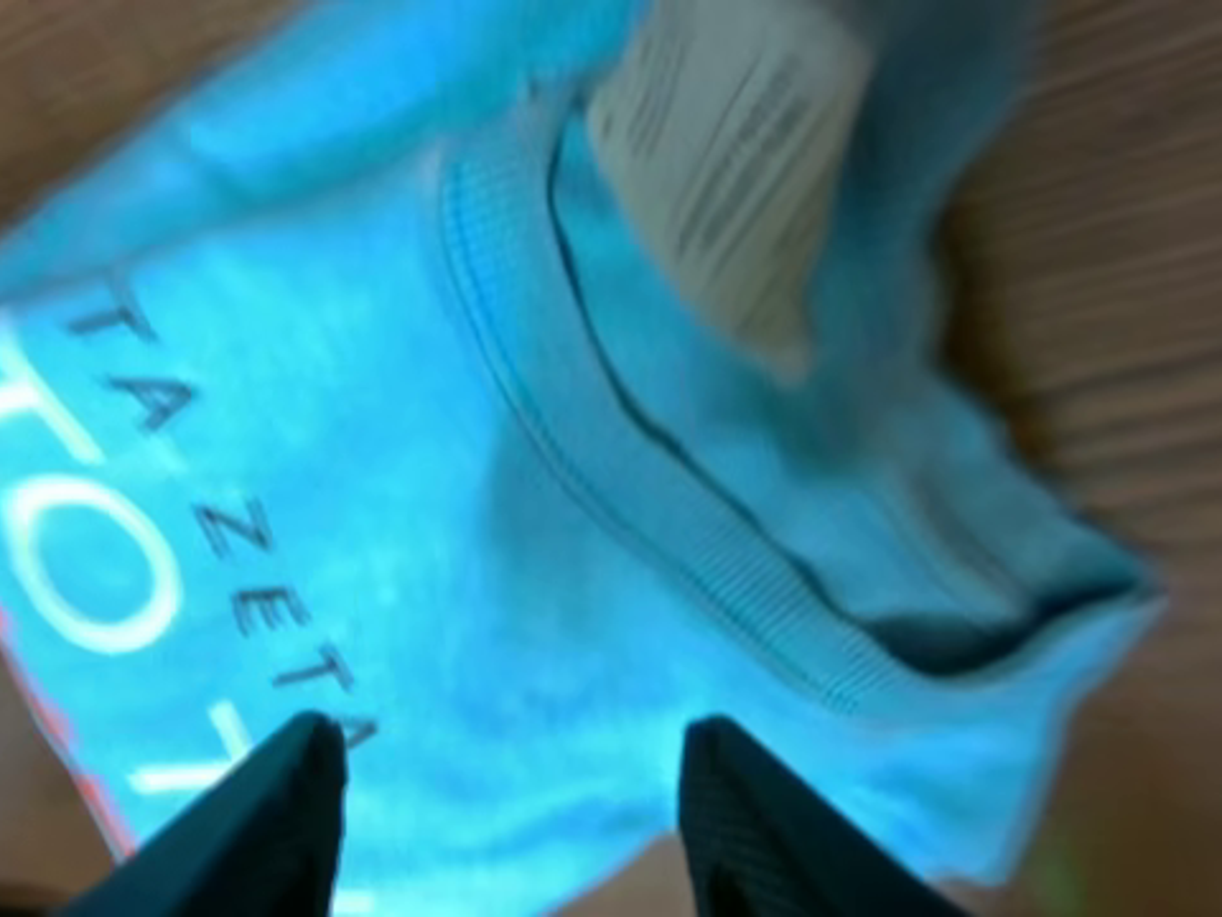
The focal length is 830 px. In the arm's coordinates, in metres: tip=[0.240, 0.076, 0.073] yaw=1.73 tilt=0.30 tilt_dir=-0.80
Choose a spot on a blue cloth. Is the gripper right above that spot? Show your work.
Blue cloth: at (322, 444)
Going straight down, the gripper lands at: (588, 488)
Offset right in the image: about -0.045 m
Offset up in the image: about 0.004 m
Image right, in the arm's axes = (cos(yaw), sin(yaw)) = (cos(1.73), sin(1.73)) = (-0.159, 0.987)
Image up, in the arm's axes = (-sin(yaw), cos(yaw)) = (-0.987, -0.159)
Move = offset right * image right + offset up * image up = -0.045 * (-0.159, 0.987) + 0.004 * (-0.987, -0.159) = (0.003, -0.045) m
Target = tip + move = (0.240, 0.076) + (0.003, -0.045) = (0.243, 0.031) m
Distance to move = sqrt(0.003^2 + (-0.045)^2) = 0.045 m
Lined up (within 0.02 m)? 0.045 >= 0.02, so no
